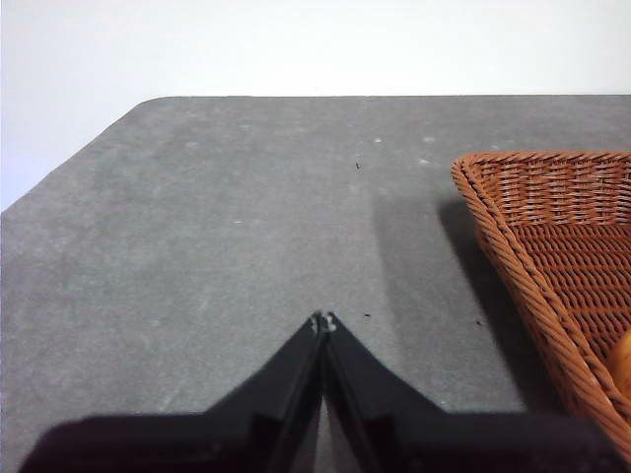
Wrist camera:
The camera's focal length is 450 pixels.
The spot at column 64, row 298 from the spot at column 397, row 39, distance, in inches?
22.8 inches
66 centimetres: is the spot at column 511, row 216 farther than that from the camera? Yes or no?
No
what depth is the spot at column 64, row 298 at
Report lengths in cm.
Roughly 31.6 centimetres.
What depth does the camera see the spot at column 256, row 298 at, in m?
It's about 0.315 metres away.
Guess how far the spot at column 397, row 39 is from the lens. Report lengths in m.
The spot at column 397, row 39 sits about 0.678 metres away.
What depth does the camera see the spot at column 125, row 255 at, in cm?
Roughly 35.8 centimetres from the viewpoint.
